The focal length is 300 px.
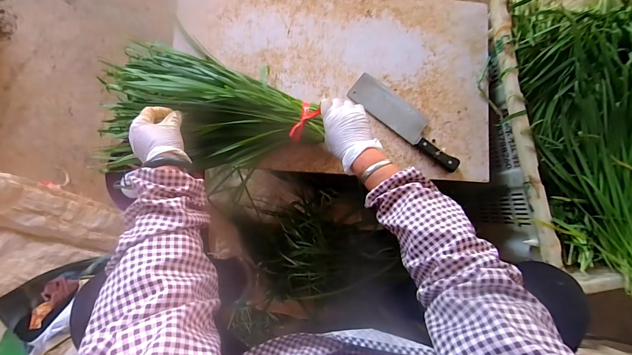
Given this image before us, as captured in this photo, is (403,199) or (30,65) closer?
(403,199)

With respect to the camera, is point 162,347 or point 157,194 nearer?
point 162,347

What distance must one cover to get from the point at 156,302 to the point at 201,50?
48.8cm

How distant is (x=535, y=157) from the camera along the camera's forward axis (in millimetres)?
578

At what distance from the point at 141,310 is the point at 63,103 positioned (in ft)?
2.922

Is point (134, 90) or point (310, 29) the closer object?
point (134, 90)

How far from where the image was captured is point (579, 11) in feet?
1.859

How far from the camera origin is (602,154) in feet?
1.821

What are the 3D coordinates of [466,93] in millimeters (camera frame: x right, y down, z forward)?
(316, -176, 623)

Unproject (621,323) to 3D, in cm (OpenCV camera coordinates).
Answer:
(103.5, 49.4, 100.4)

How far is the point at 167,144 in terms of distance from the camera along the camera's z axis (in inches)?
17.55

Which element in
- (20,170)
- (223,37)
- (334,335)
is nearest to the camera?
(334,335)

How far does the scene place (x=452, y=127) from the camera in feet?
2.036

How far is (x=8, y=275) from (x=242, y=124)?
2.691ft

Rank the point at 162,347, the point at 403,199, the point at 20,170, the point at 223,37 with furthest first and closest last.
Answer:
the point at 20,170 → the point at 223,37 → the point at 403,199 → the point at 162,347

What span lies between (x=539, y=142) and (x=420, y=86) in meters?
0.271

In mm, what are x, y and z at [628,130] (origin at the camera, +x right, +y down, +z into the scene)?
(555, -84, 527)

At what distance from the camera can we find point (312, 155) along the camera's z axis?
1.921ft

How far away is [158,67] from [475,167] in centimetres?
65.8

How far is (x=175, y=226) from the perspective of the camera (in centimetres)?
36.9

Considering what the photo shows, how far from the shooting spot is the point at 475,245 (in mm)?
373

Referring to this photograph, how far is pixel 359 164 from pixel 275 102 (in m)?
0.185

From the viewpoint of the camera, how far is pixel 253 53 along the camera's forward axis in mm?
607
